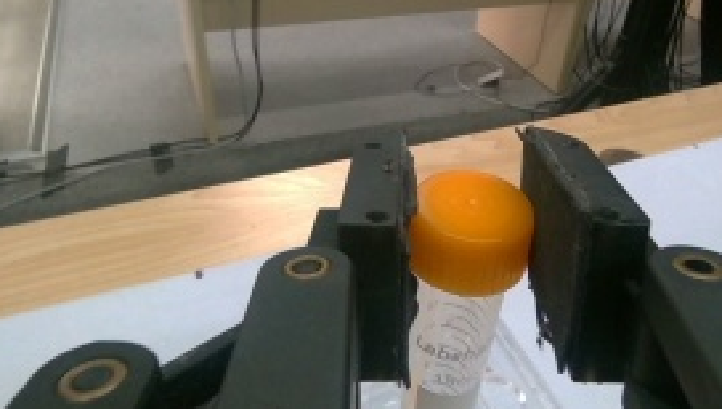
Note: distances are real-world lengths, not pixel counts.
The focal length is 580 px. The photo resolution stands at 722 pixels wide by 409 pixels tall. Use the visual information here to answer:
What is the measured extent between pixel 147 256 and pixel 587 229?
34.3 centimetres

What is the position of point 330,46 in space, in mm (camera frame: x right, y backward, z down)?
(-113, -2174, -601)

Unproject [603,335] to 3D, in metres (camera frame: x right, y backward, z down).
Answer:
(0.034, -0.080, 0.019)

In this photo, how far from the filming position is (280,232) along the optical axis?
39.4cm

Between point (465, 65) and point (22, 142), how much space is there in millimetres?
1425

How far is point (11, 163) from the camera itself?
5.049 ft

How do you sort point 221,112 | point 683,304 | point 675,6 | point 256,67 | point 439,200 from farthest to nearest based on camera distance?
point 221,112, point 256,67, point 675,6, point 439,200, point 683,304

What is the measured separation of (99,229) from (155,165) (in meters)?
1.241

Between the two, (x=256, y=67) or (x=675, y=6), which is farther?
(x=256, y=67)

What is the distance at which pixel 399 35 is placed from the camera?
2.274 metres

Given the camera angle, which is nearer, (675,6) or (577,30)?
(675,6)

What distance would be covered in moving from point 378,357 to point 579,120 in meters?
0.492

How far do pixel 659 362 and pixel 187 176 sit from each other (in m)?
1.542

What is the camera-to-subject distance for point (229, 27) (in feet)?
4.726

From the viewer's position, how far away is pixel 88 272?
0.364 metres

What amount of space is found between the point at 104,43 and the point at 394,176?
2330mm

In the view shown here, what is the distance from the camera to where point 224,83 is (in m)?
1.703

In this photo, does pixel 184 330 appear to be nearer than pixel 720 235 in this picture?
Yes

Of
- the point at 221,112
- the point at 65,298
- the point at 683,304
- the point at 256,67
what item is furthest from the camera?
the point at 221,112

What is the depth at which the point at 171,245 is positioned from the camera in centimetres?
38.2

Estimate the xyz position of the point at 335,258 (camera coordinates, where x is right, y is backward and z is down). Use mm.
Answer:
(-3, -75, 7)

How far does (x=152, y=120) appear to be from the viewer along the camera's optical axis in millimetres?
1744

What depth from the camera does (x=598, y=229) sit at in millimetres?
74
